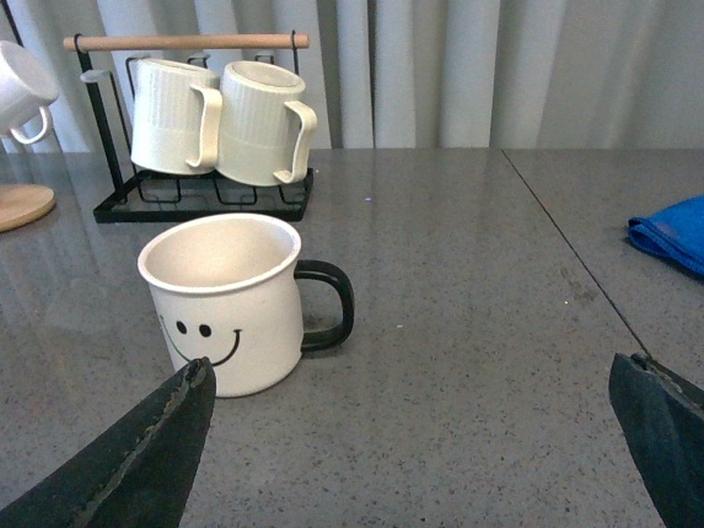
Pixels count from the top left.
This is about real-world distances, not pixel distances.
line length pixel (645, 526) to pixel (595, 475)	3 centimetres.
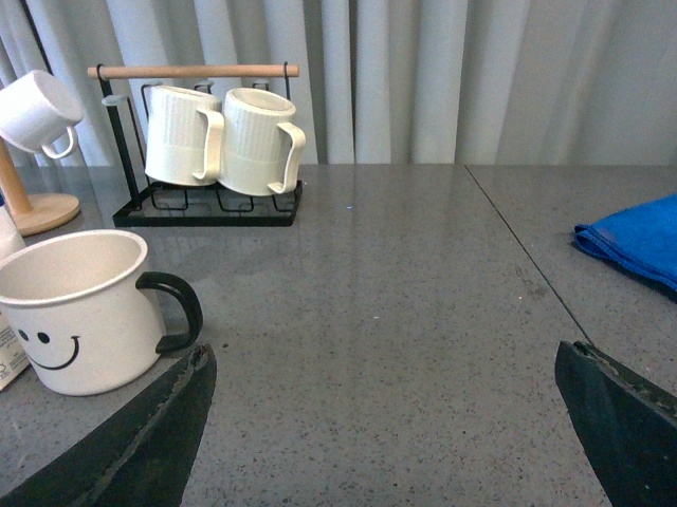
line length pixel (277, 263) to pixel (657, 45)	69 centimetres.
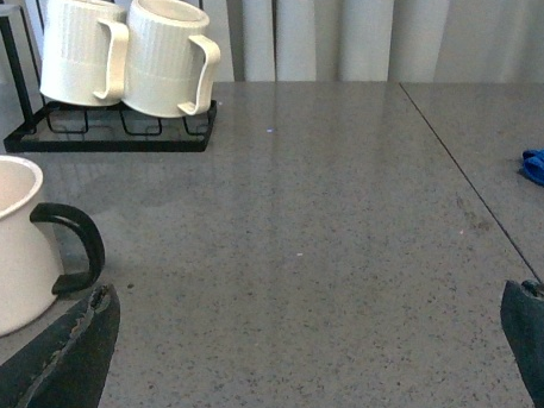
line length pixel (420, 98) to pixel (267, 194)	34 centimetres.
